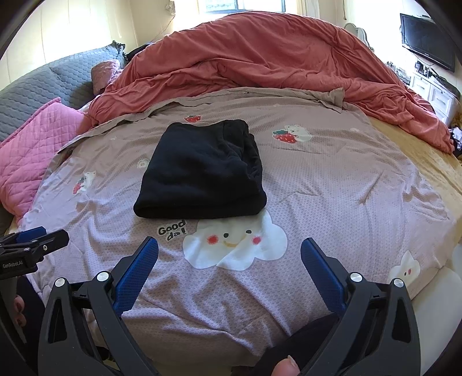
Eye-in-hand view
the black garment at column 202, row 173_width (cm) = 20
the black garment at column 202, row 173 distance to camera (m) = 0.26
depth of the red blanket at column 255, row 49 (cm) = 56
